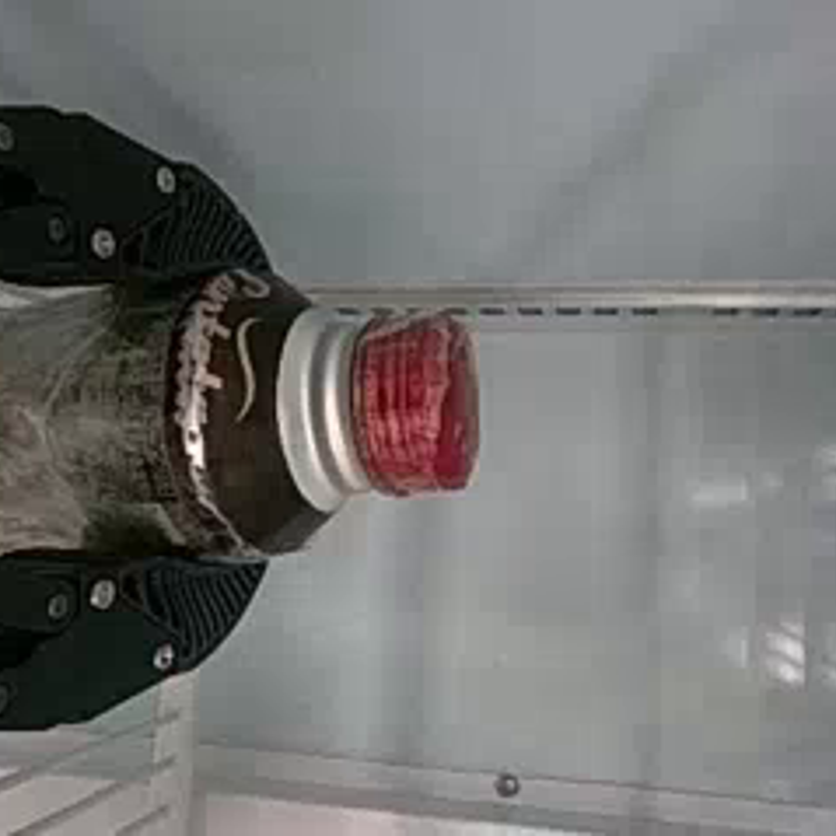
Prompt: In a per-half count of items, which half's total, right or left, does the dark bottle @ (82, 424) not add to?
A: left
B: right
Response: B

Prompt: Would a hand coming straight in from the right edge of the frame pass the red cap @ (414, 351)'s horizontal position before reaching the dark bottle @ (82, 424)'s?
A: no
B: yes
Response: B

